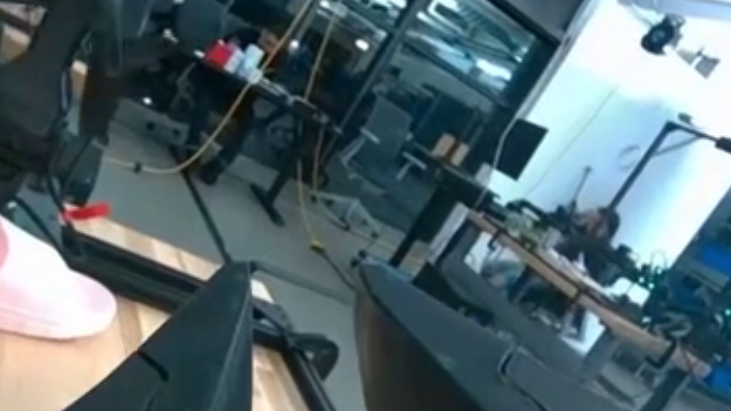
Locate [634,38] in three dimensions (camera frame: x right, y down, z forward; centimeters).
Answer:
(187.2, -119.0, 508.7)

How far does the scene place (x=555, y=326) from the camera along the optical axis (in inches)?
147.95

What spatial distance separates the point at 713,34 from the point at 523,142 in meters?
1.714

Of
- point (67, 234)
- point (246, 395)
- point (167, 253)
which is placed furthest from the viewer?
point (167, 253)

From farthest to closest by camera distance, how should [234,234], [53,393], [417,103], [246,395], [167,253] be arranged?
[417,103], [234,234], [167,253], [53,393], [246,395]

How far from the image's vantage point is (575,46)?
5.123 m

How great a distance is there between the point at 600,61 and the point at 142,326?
16.362ft

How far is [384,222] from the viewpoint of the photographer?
522.0 cm

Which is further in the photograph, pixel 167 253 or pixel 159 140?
pixel 159 140

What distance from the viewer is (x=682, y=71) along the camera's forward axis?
16.642 ft

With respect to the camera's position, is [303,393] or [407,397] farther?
[303,393]

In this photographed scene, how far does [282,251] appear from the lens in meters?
4.308

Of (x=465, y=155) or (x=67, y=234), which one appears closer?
(x=67, y=234)

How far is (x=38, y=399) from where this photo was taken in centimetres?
46.2

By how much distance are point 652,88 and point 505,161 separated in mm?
1400

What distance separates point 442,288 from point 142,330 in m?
3.288

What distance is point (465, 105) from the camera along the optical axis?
17.144 feet

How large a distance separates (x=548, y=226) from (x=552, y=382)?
4.252 metres

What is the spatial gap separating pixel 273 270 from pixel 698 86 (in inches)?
128.91

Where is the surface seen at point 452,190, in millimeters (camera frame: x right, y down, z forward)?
(540, -100, 4509)

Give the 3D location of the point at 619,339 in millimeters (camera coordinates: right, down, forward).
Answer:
(1147, 608, 3367)

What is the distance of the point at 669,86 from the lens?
200.03 inches

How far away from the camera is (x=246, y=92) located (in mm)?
4616
